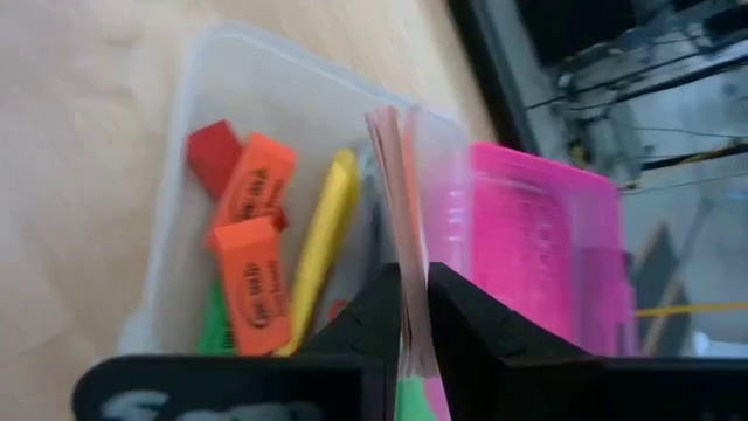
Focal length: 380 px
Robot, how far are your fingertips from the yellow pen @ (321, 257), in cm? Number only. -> 5.9
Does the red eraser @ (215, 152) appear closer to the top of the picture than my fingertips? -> yes
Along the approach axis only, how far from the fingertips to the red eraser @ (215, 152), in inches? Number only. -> 1.7
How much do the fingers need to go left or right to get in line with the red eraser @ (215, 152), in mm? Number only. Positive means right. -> -70
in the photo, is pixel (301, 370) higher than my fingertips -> no
